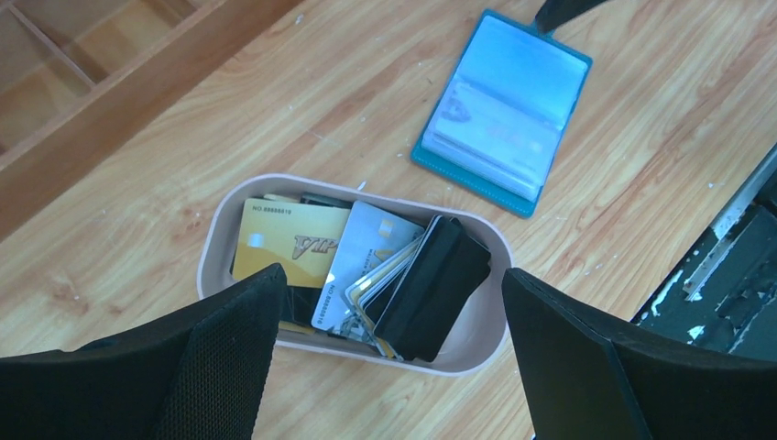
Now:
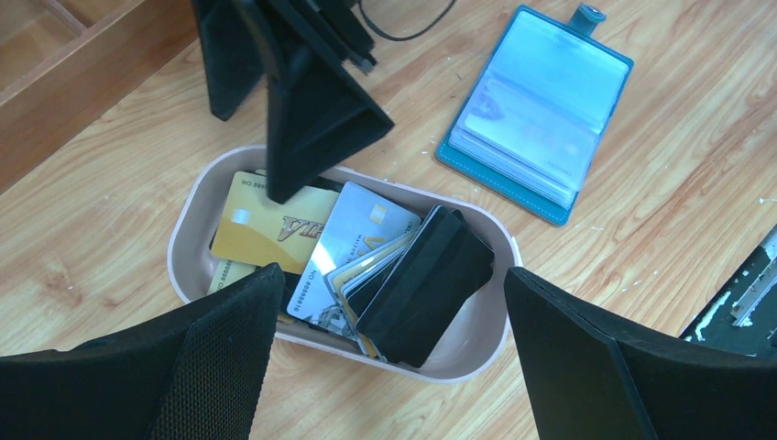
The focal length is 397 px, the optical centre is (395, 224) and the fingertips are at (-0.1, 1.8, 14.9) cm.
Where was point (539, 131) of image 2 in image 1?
[504, 131]
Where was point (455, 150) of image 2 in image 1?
[428, 152]
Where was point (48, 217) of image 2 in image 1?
[50, 233]
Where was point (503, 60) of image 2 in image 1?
[470, 64]
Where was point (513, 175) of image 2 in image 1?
[482, 173]
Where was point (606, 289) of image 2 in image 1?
[570, 273]
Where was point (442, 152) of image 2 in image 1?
[416, 154]
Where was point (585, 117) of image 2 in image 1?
[547, 115]
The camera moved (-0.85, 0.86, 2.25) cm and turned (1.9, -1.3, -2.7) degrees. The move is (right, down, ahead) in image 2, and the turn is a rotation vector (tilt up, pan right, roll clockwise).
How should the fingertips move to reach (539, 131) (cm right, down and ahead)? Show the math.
In image 1: (504, 131)
Lens distortion: small
With the camera's turn undone = (504, 131) rotated by (-1.9, 1.3, 2.7) degrees = (517, 150)
Shift in x = 517 - 539 = -22 px
Pixels from centre = 517 - 395 = 122 px
Depth = (focal length * move right - pixels from centre * move ahead) / shift = (397 * (-0.85) - 122 * 2.25) / (-22) = (-337.45 - 274.5) / (-22) = -611.95 / (-22) = 27.8 cm
Right of the camera = (x - centre x) * depth / focal length = (539 - 395) * 27.8 / 397 = 10.1 cm
Down from the camera = (y - centre y) * depth / focal length = (131 - 224) * 27.8 / 397 = -6.5 cm
From the fingertips = (right, down, depth) - fingertips = (10.1, -6.5, 27.8) - (-0.1, 1.8, 14.9) = (10.2, -8.3, 12.9) cm
Is that point where the fingertips would close? no
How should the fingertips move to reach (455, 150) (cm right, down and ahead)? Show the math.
In image 1: (428, 152)
Lens distortion: small
With the camera's turn undone = (428, 152) rotated by (-1.9, 1.3, 2.7) degrees = (440, 167)
Shift in y = 167 - 150 = 17 px
Pixels from centre = 167 - 224 = -57 px
Depth = (focal length * move down - pixels from centre * move ahead) / shift = (397 * 0.86 - (-57) * 2.25) / 17 = (341.42 - (-128.25)) / 17 = 469.67 / 17 = 27.6 cm
Right of the camera = (x - centre x) * depth / focal length = (455 - 395) * 27.6 / 397 = 4.2 cm
Down from the camera = (y - centre y) * depth / focal length = (150 - 224) * 27.6 / 397 = -5.1 cm
From the fingertips = (right, down, depth) - fingertips = (4.2, -5.1, 27.6) - (-0.1, 1.8, 14.9) = (4.3, -6.9, 12.7) cm
Is that point where the fingertips would close? no
